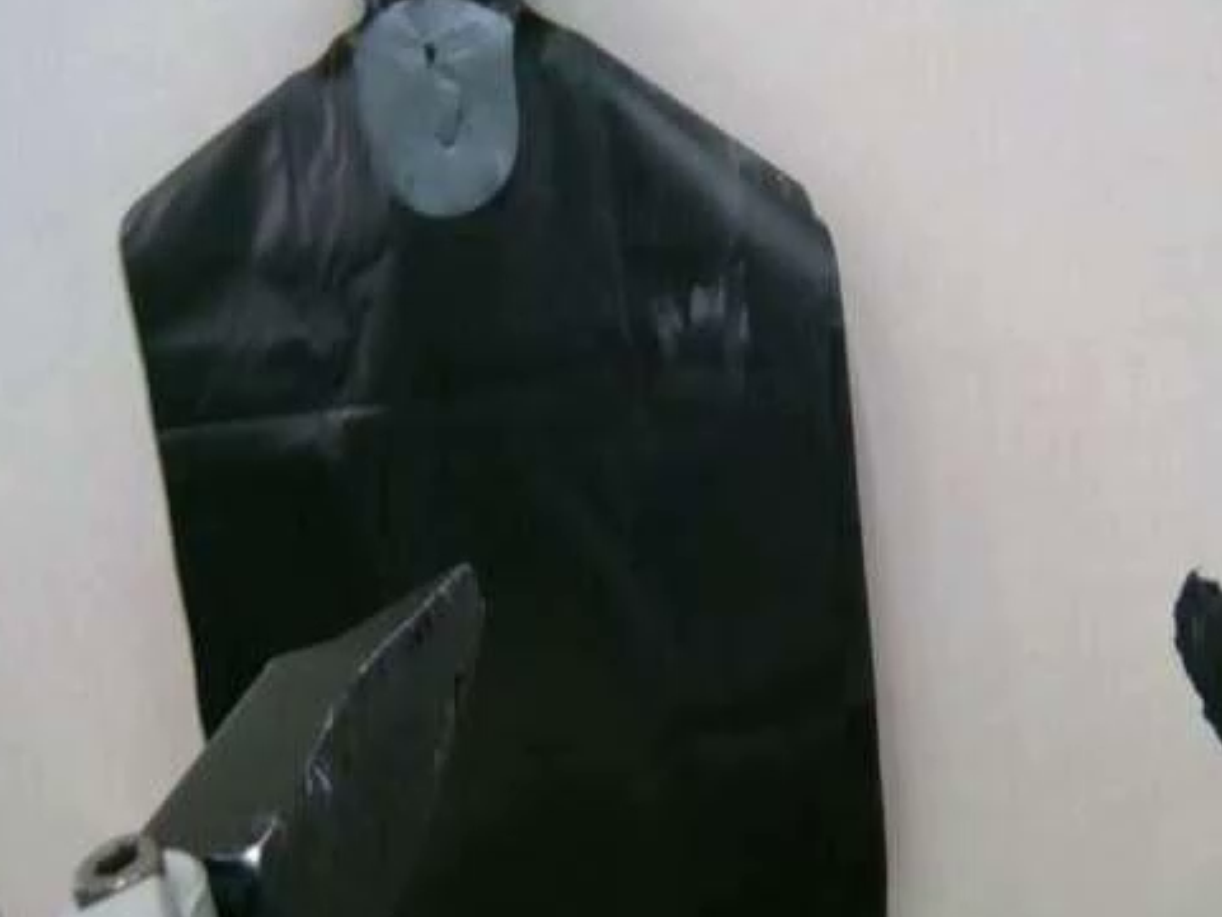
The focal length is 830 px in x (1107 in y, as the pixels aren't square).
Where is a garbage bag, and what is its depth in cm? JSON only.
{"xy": [544, 361], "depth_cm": 35.5}
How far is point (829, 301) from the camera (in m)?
0.35
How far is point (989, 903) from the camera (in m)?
0.45
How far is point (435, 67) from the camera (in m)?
0.33
